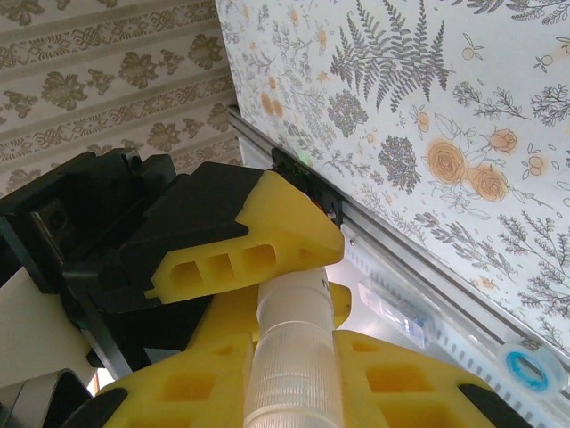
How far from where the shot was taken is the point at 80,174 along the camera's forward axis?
0.385 ft

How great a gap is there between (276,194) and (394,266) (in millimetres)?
359

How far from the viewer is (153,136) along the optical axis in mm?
732

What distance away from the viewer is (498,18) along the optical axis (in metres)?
0.213

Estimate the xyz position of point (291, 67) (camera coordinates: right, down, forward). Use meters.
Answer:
(0.005, -0.195, 0.462)

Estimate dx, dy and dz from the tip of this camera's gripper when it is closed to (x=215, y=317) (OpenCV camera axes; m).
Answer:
(-0.029, 0.005, 0.042)

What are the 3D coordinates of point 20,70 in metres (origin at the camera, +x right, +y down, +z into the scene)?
(-0.444, -0.238, 0.573)

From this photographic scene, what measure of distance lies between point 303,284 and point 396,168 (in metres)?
0.280

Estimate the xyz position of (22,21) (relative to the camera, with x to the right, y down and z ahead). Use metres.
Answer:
(-0.419, -0.303, 0.545)

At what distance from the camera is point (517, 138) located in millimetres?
234

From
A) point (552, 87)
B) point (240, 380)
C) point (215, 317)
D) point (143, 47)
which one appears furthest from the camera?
point (143, 47)

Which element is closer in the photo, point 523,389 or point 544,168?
point 544,168

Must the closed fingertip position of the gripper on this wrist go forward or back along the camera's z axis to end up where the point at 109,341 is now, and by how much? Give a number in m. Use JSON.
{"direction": "forward", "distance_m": 0.027}

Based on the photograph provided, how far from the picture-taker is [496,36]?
0.219 m

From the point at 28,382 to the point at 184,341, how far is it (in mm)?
48

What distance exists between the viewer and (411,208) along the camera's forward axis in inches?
14.39

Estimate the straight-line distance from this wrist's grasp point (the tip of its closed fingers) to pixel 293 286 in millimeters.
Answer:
20

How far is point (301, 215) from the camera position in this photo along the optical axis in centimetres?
11.8

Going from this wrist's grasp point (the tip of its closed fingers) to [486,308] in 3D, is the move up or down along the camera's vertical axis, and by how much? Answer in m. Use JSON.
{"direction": "down", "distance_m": 0.054}

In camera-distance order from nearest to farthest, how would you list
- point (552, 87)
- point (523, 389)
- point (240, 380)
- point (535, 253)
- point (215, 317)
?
point (240, 380) → point (215, 317) → point (552, 87) → point (535, 253) → point (523, 389)

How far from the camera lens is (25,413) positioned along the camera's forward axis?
0.284 feet

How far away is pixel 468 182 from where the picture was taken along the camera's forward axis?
286mm

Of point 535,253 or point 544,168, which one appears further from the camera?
point 535,253

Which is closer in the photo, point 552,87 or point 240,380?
point 240,380

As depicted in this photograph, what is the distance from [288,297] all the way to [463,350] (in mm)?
367

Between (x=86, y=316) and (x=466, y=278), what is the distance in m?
0.327

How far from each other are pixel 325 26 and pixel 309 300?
0.343 m
